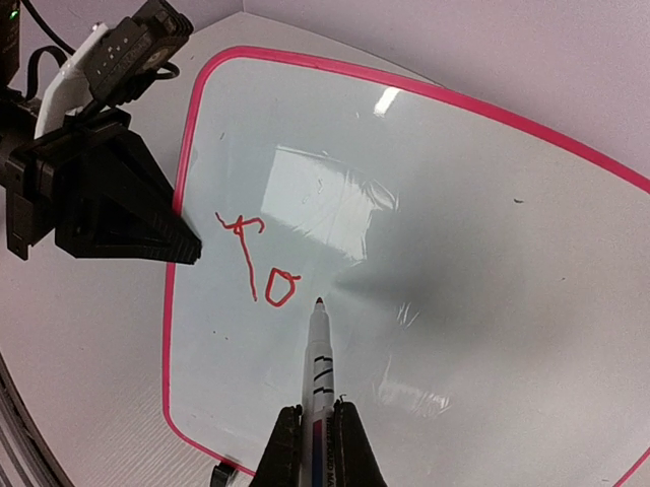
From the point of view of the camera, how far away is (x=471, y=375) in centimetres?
16.8

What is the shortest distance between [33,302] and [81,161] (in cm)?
29.1

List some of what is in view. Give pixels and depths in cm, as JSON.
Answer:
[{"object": "white marker", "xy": [318, 370], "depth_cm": 10.8}]

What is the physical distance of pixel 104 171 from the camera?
0.529 feet

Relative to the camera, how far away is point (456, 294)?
0.534 ft

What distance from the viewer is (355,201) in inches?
6.63

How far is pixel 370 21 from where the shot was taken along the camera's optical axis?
0.539 metres

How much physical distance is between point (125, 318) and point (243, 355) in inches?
7.34

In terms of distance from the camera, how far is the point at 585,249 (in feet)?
0.459

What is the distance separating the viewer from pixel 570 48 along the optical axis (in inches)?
13.74

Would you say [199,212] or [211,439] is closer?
[199,212]

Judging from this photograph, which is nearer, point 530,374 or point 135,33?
point 135,33

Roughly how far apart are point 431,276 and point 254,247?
0.094 meters

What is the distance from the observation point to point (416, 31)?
0.498 meters

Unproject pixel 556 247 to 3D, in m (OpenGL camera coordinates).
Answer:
(0.117, -0.003, -0.145)

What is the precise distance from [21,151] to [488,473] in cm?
33.1

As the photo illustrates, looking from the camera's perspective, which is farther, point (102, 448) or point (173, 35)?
point (102, 448)

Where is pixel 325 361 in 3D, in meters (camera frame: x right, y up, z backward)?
(0.003, -0.040, -0.113)
